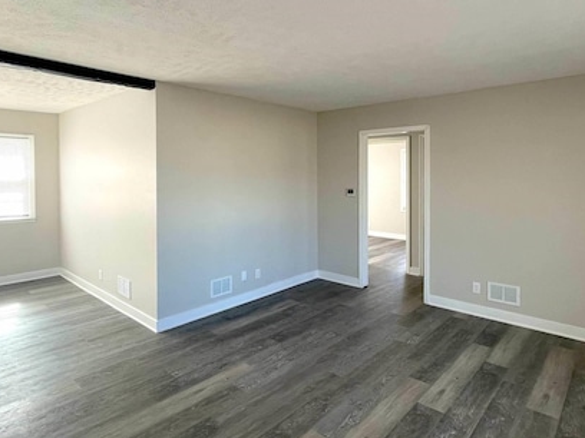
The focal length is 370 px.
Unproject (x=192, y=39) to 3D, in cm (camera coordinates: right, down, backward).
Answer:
(-70, -127, -245)

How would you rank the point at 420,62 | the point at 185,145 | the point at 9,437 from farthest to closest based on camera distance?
the point at 185,145 > the point at 420,62 > the point at 9,437

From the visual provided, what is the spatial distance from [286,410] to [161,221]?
213cm

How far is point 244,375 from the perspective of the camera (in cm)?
310

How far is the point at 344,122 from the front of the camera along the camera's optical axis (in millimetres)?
5248

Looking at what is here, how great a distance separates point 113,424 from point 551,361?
348 centimetres

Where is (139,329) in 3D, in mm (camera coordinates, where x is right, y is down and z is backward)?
(-1596, 1128, -3933)

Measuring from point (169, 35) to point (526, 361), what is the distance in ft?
12.7

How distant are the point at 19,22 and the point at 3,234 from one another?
13.9ft

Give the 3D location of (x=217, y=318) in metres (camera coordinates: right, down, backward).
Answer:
(-0.85, 1.09, -4.25)

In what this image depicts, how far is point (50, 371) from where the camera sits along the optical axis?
3115mm

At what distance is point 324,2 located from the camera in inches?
75.4

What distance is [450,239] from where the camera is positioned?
445 centimetres

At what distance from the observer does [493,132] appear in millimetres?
4021

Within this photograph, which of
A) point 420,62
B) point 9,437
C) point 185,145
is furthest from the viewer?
point 185,145

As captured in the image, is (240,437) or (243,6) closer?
(243,6)

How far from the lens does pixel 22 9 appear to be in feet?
6.43

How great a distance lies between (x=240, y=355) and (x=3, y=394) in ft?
5.80

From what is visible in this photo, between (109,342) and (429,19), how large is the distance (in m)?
3.82

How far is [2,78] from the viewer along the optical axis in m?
3.36

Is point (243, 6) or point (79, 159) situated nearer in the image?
point (243, 6)

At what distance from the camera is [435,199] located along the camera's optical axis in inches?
178
